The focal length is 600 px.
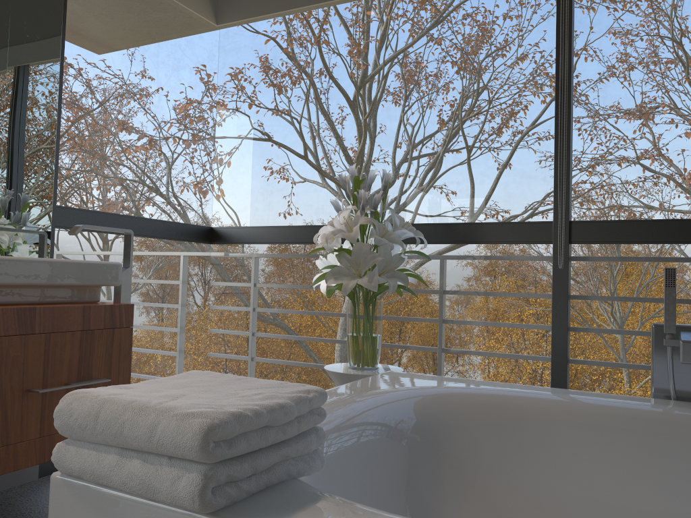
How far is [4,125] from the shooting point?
2197 millimetres

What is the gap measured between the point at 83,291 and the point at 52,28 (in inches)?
42.8

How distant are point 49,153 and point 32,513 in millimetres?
1322

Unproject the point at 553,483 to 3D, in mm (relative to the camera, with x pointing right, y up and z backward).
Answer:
(556, -615, -1598)

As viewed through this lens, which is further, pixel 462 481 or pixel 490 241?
pixel 490 241

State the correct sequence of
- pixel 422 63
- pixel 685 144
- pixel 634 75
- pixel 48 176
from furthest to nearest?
pixel 422 63 > pixel 634 75 > pixel 685 144 > pixel 48 176

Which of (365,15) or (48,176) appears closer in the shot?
(48,176)

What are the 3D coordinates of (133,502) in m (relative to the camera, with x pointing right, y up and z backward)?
(-0.30, -0.35, -0.84)

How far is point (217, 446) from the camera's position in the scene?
783 millimetres

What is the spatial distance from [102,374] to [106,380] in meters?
0.06

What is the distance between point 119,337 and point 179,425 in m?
1.43

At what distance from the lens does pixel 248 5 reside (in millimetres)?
3167

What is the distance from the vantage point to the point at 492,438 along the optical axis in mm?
1681

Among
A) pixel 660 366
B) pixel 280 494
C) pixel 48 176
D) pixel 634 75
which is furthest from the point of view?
pixel 634 75

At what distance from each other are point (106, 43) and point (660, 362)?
8.21 meters

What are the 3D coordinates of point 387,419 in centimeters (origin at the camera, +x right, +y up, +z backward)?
(11, -44, -159)

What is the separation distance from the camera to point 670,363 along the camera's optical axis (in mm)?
1720

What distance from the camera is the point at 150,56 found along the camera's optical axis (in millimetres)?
5330

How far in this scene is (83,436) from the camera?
882 millimetres

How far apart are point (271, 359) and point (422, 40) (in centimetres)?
418

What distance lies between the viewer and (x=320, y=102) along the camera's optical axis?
13939 millimetres

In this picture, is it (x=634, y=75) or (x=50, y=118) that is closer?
(x=50, y=118)

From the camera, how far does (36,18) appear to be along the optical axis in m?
2.31
